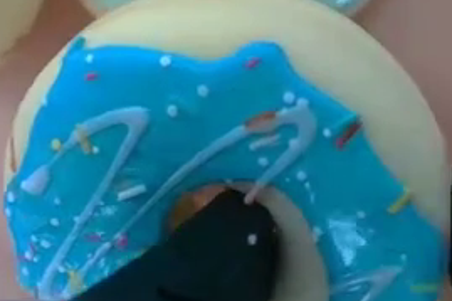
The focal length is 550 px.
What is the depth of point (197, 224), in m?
0.079
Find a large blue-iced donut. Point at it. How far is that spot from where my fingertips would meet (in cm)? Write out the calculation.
Where the fingertips would meet: at (357, 187), depth ≈ 10.9 cm
Large blue-iced donut: at (227, 184), depth ≈ 8.5 cm
Ahead = object depth - fingertip depth = 8.5 - 10.9 = -2.4 cm
Right of the fingertips ≈ -2.2 cm
Down from the fingertips ≈ -0.5 cm
Straight-line distance = √(ahead² + right² + down²) = √((-2.4)² + (-2.2)² + (-0.5)²) = 3.3 cm
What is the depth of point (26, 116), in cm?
8.7
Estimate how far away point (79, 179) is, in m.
0.084
